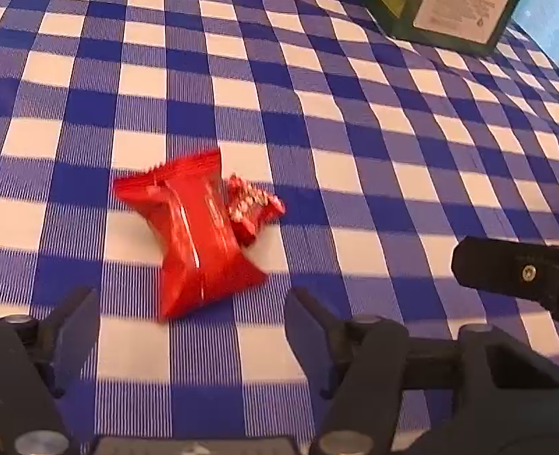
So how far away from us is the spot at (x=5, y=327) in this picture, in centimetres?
~8.8 centimetres.

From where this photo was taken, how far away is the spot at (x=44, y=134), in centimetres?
~24.0 centimetres.

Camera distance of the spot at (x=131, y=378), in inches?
~7.3 inches.

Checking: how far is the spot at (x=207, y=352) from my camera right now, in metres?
~0.203 metres.

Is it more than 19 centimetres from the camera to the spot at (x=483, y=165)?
Yes.

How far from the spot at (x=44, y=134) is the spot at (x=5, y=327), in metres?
~0.178 metres.

